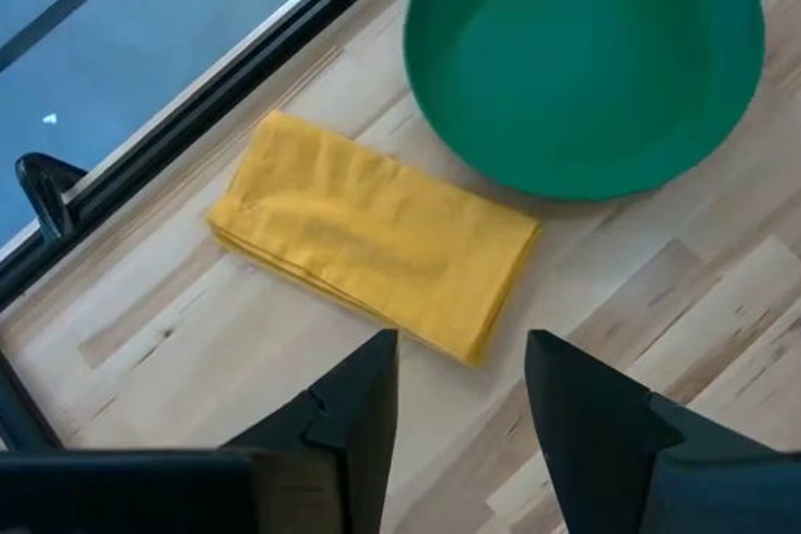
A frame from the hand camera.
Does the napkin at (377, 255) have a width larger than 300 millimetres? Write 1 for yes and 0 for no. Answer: 0
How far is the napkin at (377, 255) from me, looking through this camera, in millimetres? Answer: Its depth is about 351 millimetres.
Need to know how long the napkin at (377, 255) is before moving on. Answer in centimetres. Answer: Best guess, 22.4 centimetres.
